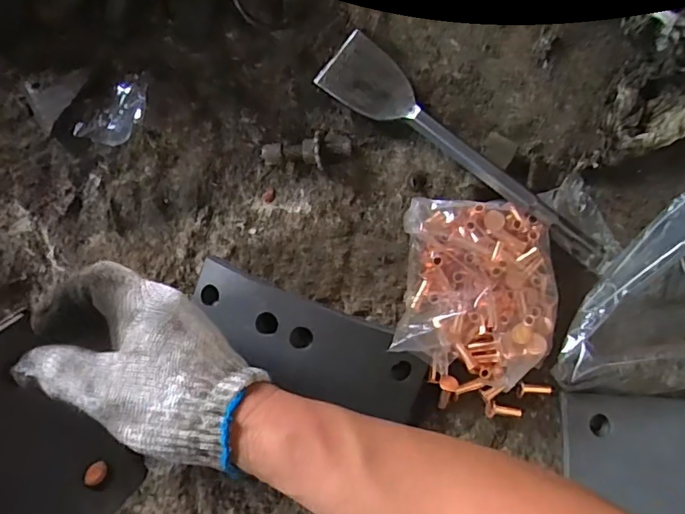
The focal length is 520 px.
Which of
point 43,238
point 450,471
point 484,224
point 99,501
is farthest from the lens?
point 43,238

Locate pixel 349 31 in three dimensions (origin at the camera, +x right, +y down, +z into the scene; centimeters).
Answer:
(0.5, -17.2, 39.7)

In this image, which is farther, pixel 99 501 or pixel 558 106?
pixel 558 106

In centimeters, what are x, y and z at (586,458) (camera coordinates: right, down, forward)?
(18.1, 14.9, 38.4)

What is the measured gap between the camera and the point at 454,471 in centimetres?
25.4

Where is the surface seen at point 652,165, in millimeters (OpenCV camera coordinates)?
(233, -68, 386)

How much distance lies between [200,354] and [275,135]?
0.637 ft

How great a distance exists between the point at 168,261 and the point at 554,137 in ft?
1.024

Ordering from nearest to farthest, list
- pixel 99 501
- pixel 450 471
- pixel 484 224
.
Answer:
pixel 450 471
pixel 99 501
pixel 484 224

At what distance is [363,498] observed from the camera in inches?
10.05

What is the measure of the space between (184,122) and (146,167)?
0.149 ft

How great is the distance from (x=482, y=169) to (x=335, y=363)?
17.3 centimetres

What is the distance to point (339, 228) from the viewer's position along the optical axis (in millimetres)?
399

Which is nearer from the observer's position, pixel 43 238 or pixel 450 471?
pixel 450 471

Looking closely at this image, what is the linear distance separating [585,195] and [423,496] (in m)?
0.259

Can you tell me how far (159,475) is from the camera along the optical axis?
0.419 m

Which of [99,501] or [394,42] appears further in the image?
[394,42]

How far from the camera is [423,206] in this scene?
1.224ft

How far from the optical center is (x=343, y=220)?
399 millimetres

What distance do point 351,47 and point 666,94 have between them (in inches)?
9.26

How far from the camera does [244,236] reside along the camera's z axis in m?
0.403

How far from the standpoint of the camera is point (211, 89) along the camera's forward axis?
15.87 inches

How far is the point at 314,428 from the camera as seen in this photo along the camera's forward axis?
267mm
